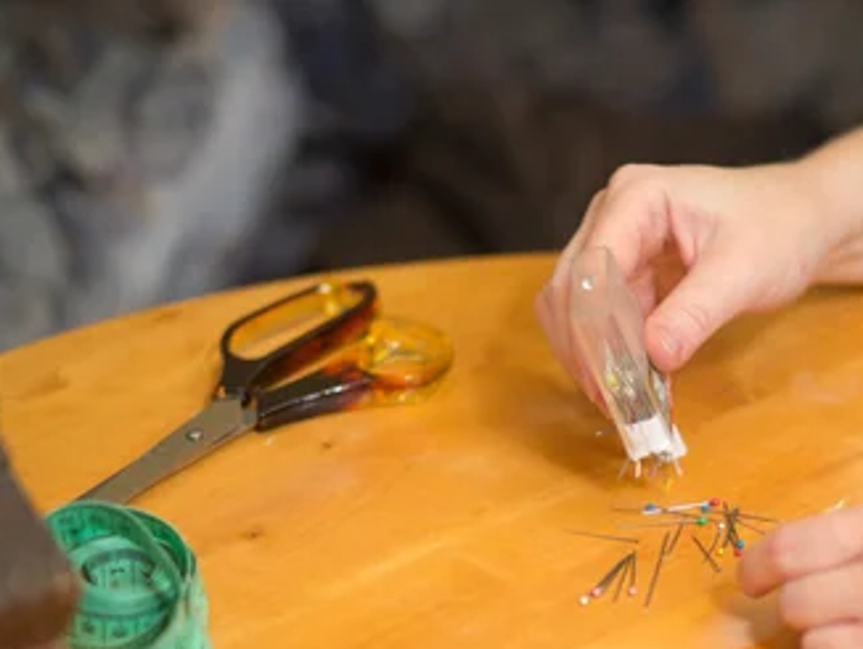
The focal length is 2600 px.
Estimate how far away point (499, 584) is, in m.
1.02
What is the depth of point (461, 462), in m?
1.09
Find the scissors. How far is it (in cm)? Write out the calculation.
Position in the image: (271, 358)
Opposite edges: (78, 499), (427, 327)
Size in the image = √((427 − 78)² + (499 − 327)²) = 389 px
True size ≈ 17.2 cm
Depth = focal length × true size ÷ size in the image = 2600 × 17.2 ÷ 389 = 115.0 cm
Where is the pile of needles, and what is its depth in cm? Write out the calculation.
Position in the image: (671, 544)
Opposite edges: (581, 597), (774, 520)
Size in the image = √((774 − 581)² + (597 − 520)²) = 208 px
True size ≈ 8.4 cm
Depth = focal length × true size ÷ size in the image = 2600 × 8.4 ÷ 208 = 105.0 cm
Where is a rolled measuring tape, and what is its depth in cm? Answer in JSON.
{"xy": [138, 615], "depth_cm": 98.9}
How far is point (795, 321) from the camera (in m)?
1.20
